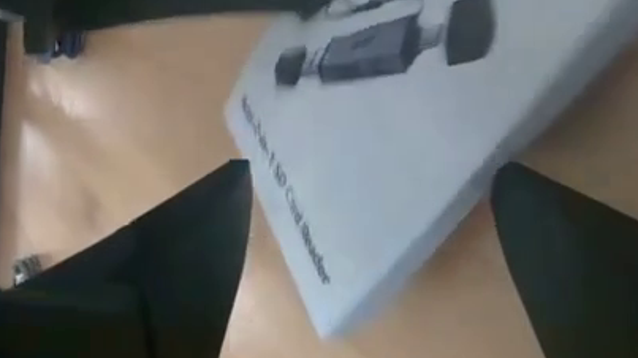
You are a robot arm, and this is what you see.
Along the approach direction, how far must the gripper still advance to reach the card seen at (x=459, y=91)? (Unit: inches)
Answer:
Still 0.6 inches.
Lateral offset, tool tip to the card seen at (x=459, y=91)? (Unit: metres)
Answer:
Best guess: 0.019 metres to the right.
